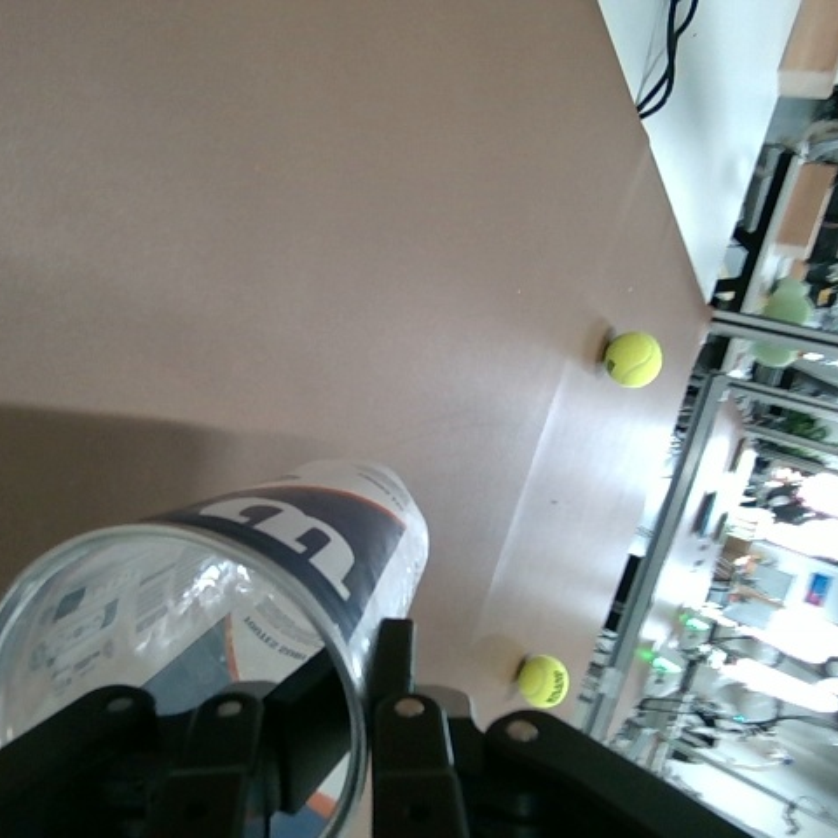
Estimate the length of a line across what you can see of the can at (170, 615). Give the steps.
Actual size ≈ 7.3 cm
Edges: (16, 581), (366, 658)
Size in the image = √((366 − 16)² + (658 − 581)²) = 358 px
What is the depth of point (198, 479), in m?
0.331
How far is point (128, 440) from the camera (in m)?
0.290
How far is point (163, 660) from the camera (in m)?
0.184
